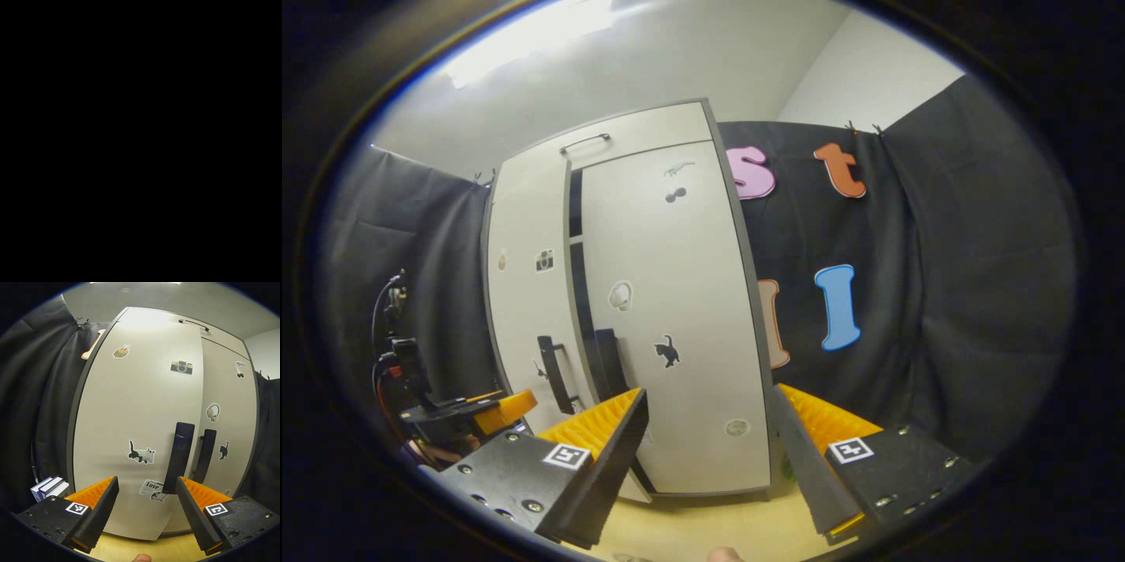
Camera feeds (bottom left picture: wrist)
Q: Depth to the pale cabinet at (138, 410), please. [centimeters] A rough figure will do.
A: ~23 cm
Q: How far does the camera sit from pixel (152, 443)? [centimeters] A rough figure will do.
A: ~23 cm
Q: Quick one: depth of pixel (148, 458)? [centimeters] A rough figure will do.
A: ~23 cm
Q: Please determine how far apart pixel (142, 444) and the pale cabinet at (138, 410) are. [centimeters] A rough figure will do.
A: ~7 cm
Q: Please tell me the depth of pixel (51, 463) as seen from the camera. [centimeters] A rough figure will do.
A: ~53 cm
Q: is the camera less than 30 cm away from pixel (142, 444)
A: yes
